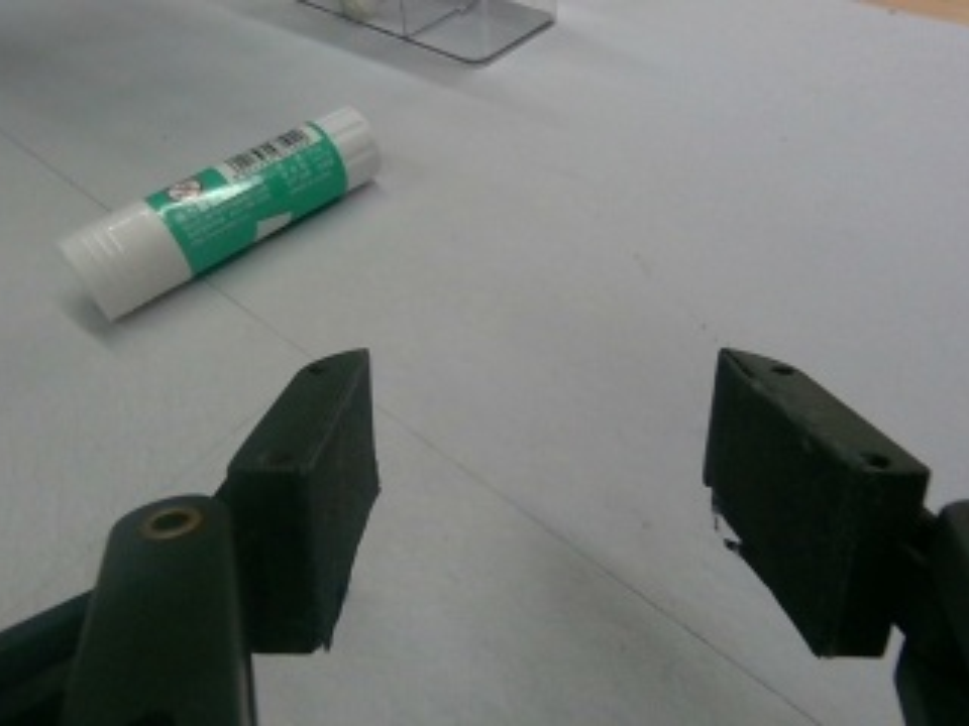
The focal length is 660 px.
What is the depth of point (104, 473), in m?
0.156
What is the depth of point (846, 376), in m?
0.166
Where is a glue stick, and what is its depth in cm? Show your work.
Pixel: (201, 219)
Edge pixels: (82, 282), (368, 129)
Span in the image = √((368 - 82)² + (282 - 129)²) = 324 px
Physical span ≈ 9.4 cm
Depth = focal length × physical span / span in the image = 660 × 9.4 / 324 = 19.1 cm
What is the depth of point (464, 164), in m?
0.231
